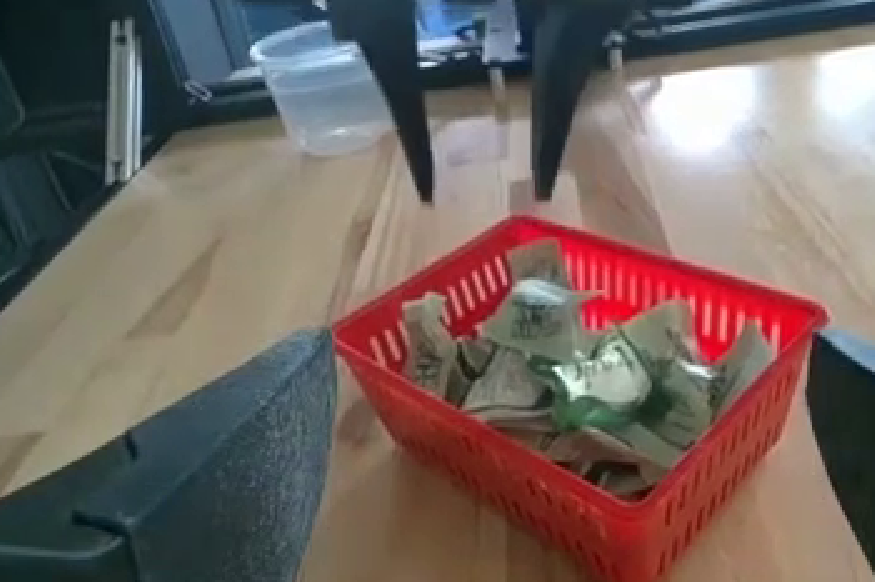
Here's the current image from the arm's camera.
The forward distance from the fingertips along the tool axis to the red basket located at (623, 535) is 8.8 centimeters.
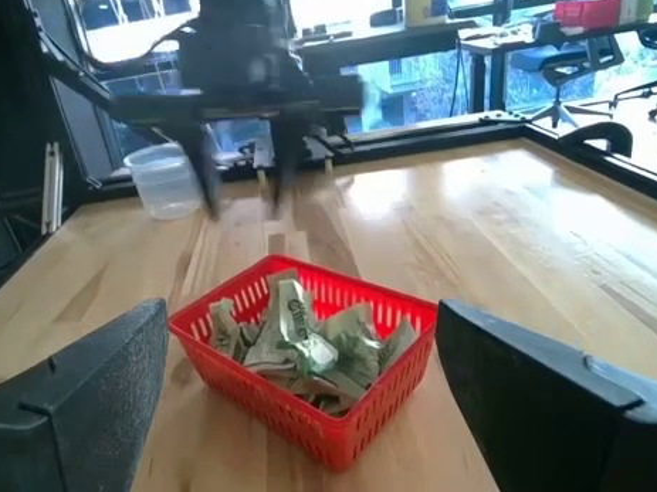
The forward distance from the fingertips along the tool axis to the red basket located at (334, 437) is 8.5 centimeters.
